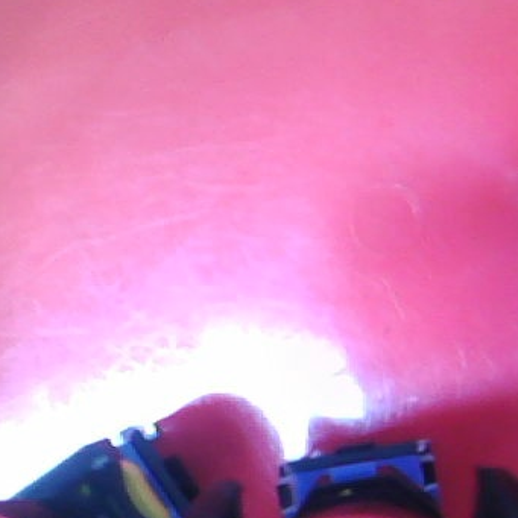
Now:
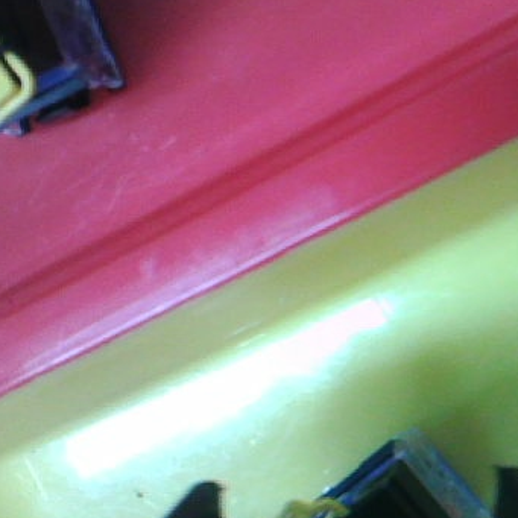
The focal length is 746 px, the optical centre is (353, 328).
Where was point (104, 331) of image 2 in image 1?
out of view
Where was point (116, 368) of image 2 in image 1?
out of view
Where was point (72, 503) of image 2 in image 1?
out of view
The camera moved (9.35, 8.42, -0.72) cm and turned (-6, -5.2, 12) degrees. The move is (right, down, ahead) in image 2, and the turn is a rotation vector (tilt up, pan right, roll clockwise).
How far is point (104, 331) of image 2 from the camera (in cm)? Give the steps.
In image 1: out of view, so can't triangulate
Depth by eye: about 14.5 cm
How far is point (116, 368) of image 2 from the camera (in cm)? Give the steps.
In image 1: out of view, so can't triangulate
Depth by eye: about 15.6 cm
